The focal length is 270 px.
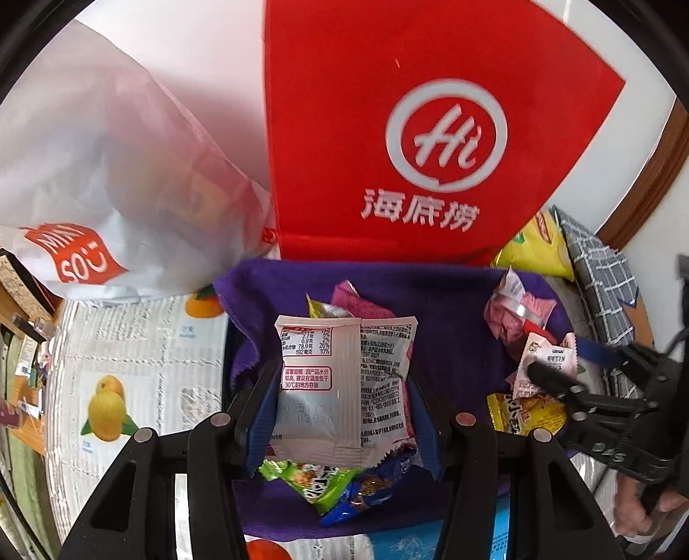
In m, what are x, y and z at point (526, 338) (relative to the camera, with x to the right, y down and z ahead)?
(0.162, 0.049, 0.198)

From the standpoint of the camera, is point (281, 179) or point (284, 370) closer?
point (284, 370)

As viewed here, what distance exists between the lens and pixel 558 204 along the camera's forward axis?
0.353 metres

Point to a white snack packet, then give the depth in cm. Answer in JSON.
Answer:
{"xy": [342, 384], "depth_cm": 9.9}

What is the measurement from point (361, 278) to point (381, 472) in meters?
0.155

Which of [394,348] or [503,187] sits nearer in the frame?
[394,348]

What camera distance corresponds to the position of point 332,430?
0.096 m

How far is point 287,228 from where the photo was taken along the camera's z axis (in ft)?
0.696

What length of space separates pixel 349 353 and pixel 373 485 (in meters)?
0.097

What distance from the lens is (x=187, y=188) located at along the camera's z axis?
0.156m

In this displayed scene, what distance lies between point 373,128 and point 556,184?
0.159 metres

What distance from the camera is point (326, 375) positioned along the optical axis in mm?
101

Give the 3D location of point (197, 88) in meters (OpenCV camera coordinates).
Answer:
(-0.140, -0.188, 0.186)

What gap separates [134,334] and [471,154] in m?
0.318

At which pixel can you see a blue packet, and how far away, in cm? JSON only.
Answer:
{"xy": [364, 499], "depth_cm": 12.5}

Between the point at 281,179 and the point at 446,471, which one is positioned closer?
the point at 446,471

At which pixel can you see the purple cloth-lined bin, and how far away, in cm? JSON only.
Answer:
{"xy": [448, 300], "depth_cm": 25.5}

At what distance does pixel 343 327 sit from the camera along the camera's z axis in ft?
0.360

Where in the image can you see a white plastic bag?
(94, 167)

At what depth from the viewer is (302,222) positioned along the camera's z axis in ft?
0.681

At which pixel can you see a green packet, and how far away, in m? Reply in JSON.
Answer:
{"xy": [315, 482], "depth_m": 0.128}

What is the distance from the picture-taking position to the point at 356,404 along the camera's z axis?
9.7cm
